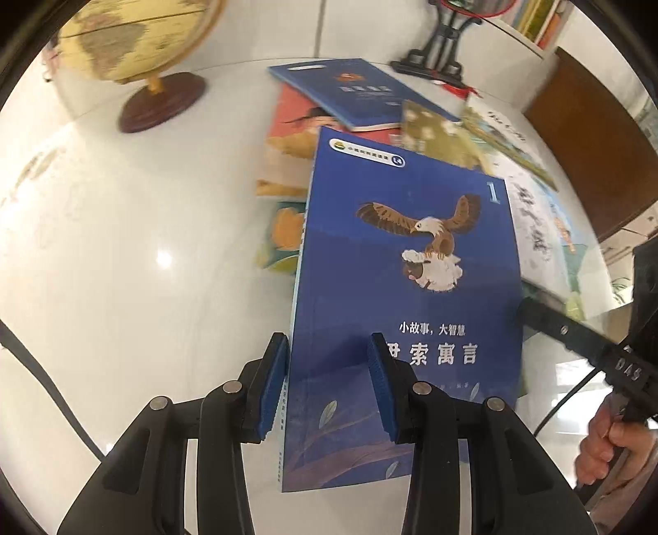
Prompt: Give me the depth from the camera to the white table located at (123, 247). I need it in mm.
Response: around 159mm

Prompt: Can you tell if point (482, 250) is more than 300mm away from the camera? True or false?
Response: false

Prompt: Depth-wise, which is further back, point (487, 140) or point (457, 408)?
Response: point (487, 140)

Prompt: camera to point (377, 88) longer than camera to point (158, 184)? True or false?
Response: true

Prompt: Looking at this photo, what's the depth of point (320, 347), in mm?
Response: around 120mm

